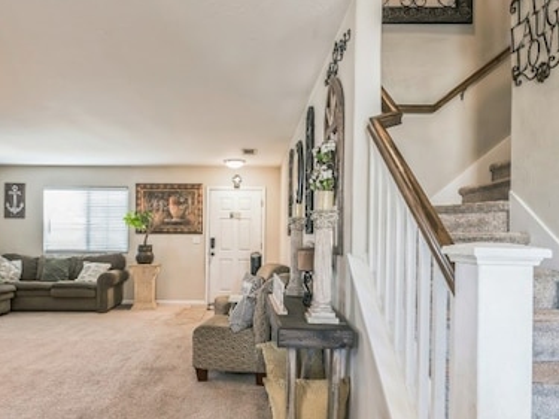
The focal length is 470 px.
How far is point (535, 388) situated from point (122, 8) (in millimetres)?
2646

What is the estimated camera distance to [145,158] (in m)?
7.46

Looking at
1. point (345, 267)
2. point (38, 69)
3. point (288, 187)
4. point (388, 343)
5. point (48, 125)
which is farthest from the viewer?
point (288, 187)

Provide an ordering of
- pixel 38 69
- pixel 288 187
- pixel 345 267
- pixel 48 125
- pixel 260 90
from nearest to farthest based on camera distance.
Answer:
1. pixel 345 267
2. pixel 38 69
3. pixel 260 90
4. pixel 48 125
5. pixel 288 187

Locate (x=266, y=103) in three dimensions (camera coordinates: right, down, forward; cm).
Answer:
(-14, -99, 443)

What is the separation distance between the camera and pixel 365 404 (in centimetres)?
212

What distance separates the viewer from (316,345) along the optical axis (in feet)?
7.50

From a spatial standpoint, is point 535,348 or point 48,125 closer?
point 535,348

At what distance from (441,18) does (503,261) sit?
3213 millimetres

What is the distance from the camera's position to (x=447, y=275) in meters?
1.41

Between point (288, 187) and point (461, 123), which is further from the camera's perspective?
point (288, 187)

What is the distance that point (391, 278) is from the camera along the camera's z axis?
6.71ft

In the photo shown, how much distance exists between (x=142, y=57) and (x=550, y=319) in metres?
2.86

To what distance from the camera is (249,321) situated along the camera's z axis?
3.73 m

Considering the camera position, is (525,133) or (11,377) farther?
(11,377)

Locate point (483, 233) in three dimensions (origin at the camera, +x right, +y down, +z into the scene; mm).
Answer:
(1173, 142, 2781)

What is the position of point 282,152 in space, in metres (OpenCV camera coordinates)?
(0.03, -0.85, 7.08)

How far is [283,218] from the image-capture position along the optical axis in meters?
7.19

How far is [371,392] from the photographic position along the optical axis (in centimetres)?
203

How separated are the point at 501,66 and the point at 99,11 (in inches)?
113

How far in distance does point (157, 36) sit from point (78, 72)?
3.13 feet

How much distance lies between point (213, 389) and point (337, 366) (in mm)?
1537

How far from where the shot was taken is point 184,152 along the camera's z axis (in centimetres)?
694
